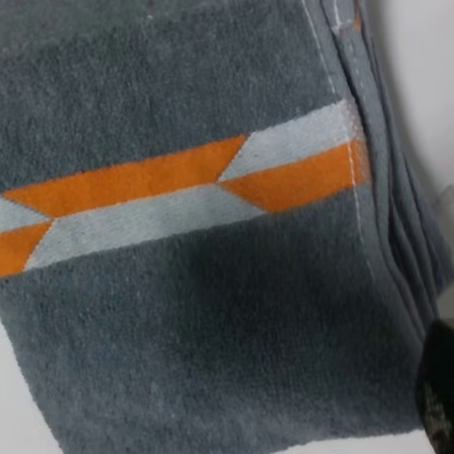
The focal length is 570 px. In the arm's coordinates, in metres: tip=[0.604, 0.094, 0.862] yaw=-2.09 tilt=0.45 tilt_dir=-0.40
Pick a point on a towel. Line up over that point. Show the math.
Towel: at (211, 251)
Going straight down, the gripper lands at: (178, 325)
Error right in the image ≈ 0.012 m
Error up in the image ≈ 0.026 m
Image right, in the arm's axes = (cos(yaw), sin(yaw)) = (cos(-2.09), sin(-2.09)) = (-0.496, -0.868)
Image up, in the arm's axes = (-sin(yaw), cos(yaw)) = (0.868, -0.496)
Move = error right · image right + error up · image up = 0.012 · (-0.496, -0.868) + 0.026 · (0.868, -0.496) = (0.017, -0.023) m
New position = tip + move = (0.604, 0.094) + (0.017, -0.023) = (0.621, 0.071) m
Distance to move = √(0.017² + (-0.023)²) = 0.029 m
Lined up to begin with (within 0.02 m)? 0.029 ≥ 0.02, so no
